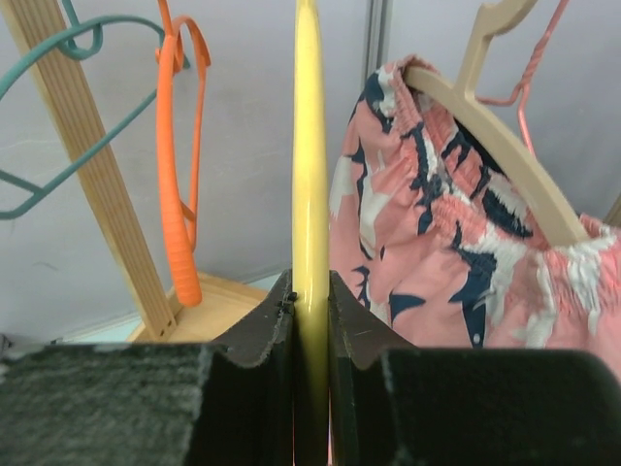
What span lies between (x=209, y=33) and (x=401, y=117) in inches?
13.85

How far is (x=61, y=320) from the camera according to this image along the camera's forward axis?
0.712 meters

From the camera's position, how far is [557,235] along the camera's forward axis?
0.168 m

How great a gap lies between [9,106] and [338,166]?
0.430 meters

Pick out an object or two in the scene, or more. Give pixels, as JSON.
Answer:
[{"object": "hanger", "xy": [310, 147]}]

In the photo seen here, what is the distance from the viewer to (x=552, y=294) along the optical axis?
158 mm

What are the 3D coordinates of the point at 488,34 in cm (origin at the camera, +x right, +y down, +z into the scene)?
(10.1, -11.6, 21.7)

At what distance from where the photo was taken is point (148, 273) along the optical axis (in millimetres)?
568

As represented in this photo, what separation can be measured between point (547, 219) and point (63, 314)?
2.632 feet

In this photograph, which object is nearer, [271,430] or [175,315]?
[271,430]

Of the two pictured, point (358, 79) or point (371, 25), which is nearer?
point (371, 25)

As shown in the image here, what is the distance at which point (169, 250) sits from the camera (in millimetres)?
229

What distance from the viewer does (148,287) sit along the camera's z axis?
0.577 meters

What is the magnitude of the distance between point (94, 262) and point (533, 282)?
2.298ft

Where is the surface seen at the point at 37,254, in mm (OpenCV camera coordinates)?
(-457, 32, 617)

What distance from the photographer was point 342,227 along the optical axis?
463 mm

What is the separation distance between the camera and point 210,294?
72.3 cm

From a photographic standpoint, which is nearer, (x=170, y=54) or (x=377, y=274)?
(x=170, y=54)
